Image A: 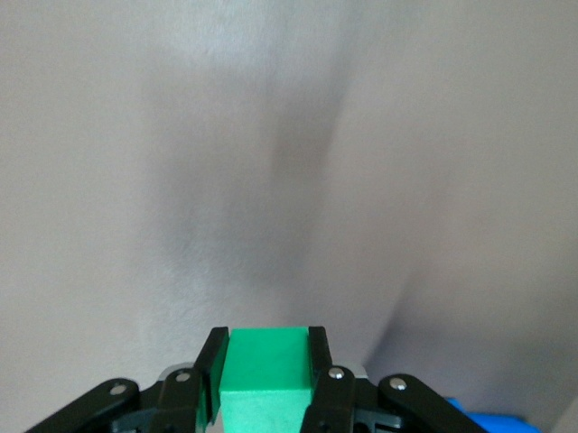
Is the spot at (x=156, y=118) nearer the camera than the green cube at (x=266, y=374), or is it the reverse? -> Should be the green cube at (x=266, y=374).
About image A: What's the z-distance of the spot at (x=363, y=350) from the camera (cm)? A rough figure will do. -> Approximately 34 cm.
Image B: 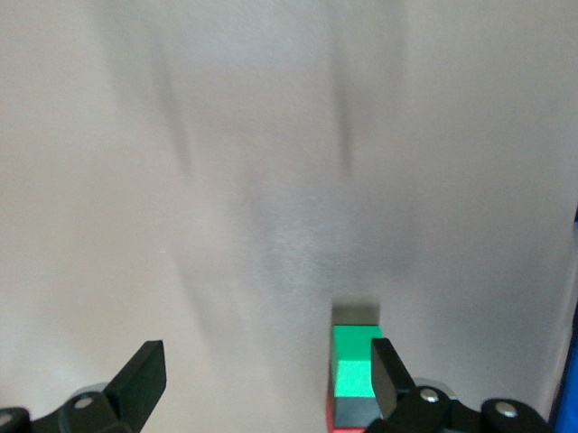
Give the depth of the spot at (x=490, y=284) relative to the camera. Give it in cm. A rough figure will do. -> The depth is 25 cm.
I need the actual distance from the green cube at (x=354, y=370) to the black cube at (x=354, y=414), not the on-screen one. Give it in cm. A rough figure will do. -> Roughly 7 cm.
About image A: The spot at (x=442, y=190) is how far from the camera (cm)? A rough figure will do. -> Somewhere near 28 cm.
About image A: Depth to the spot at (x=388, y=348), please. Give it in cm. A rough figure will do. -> I'd estimate 34 cm.
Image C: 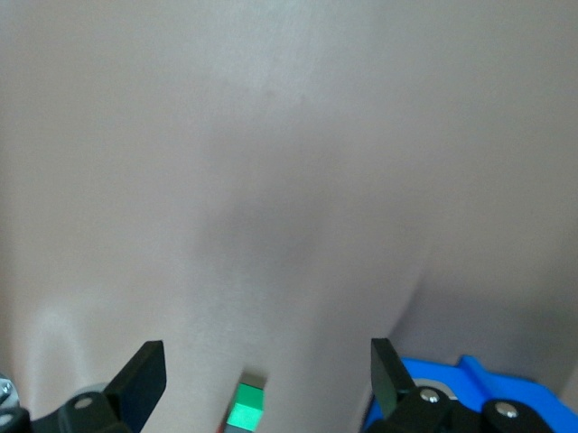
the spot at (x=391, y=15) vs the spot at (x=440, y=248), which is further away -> The farther one is the spot at (x=440, y=248).
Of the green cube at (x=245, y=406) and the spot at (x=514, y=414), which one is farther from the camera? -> My answer is the green cube at (x=245, y=406).
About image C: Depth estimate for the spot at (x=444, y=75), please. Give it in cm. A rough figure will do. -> Roughly 37 cm.
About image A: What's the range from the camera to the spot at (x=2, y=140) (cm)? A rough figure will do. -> I'd say 22 cm.
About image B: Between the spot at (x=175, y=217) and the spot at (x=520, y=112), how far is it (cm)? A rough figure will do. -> approx 22 cm
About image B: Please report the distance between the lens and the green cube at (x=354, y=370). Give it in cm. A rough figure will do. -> About 23 cm from the camera.
